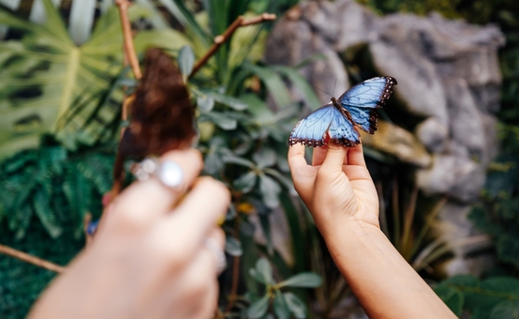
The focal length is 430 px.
Estimate how far from the lens the blue butterfly at (345, 115) is.
A. 37.4 cm
B. 17.3 cm
A. 37.4 cm
